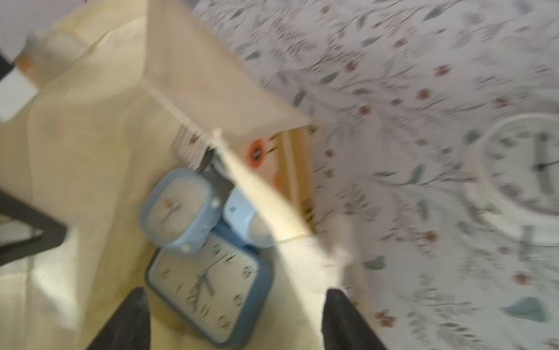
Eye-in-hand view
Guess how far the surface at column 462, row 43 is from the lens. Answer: 18.0 inches
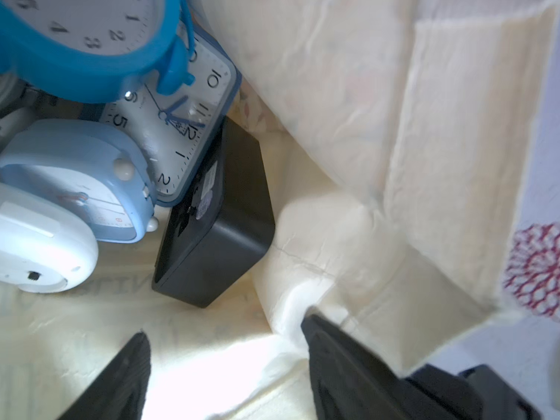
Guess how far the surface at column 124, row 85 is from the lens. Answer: 5.2 inches
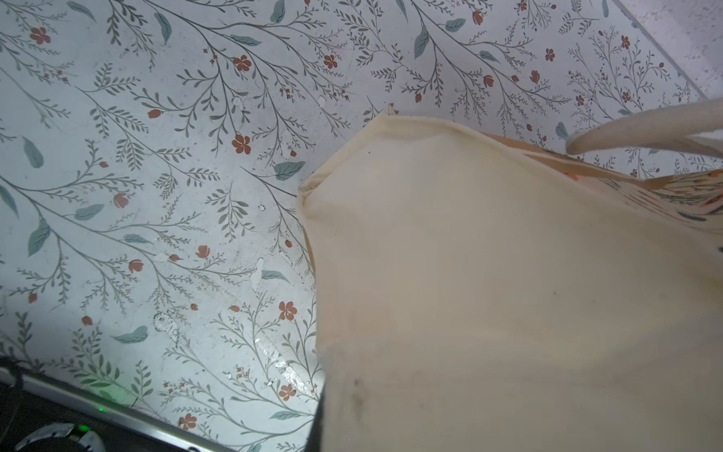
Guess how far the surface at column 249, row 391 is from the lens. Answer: 10.6 inches
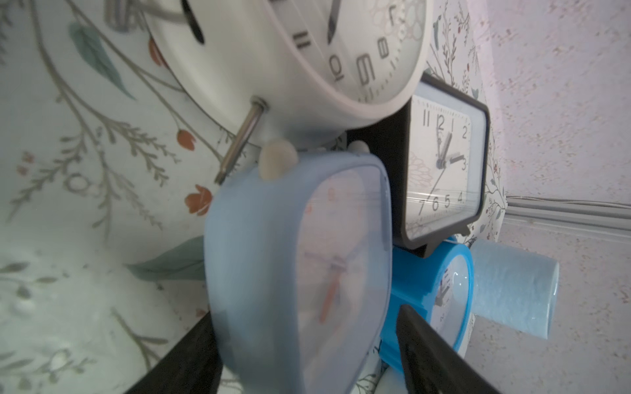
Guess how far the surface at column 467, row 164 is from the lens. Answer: 7.9 inches
